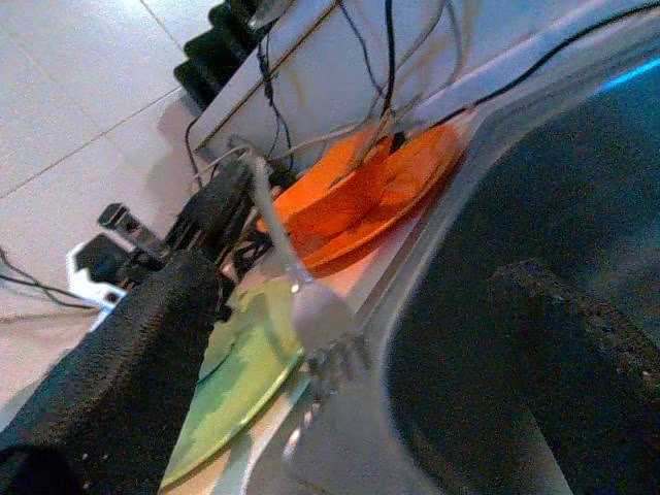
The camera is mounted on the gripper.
### Where along the depth axis is point (x=116, y=377), counting from the camera?
Options: 2.4 inches | 4.6 inches | 1.2 inches | 0.6 inches
2.4 inches

### Where along the depth axis is point (x=574, y=51), counting from the camera?
Options: 7.8 inches | 31.4 inches | 63.1 inches | 15.6 inches
15.6 inches

### Where along the depth axis is point (x=250, y=311), counting from the camera?
Options: 16.9 inches | 5.8 inches | 9.9 inches
16.9 inches

### Where along the depth axis is point (x=621, y=407), counting from the camera?
Options: 0.3 inches | 0.5 inches | 1.2 inches | 2.5 inches
2.5 inches

### Where along the depth axis is point (x=353, y=109), counting from the camera?
Options: 45.7 inches | 23.1 inches | 11.6 inches | 5.9 inches
23.1 inches

### Where along the depth axis is point (x=17, y=264), counting from the camera?
Options: 2.8 inches | 6.0 inches | 12.9 inches | 27.5 inches
27.5 inches

### Report the depth value at point (x=178, y=99).
Options: 35.2 inches | 16.8 inches
35.2 inches

### Let me check the distance from point (x=574, y=51) to point (x=17, y=264).
Options: 33.7 inches | 23.1 inches | 15.8 inches
33.7 inches

